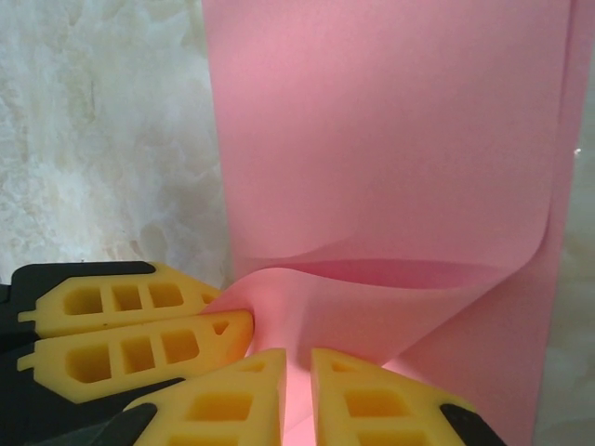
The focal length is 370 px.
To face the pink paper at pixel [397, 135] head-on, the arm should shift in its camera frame up.
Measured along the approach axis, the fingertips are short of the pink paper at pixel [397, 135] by 1.2cm.
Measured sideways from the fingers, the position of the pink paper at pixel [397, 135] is 2.1cm to the right.
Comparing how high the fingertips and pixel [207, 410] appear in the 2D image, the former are higher.
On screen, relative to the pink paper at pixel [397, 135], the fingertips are lower.
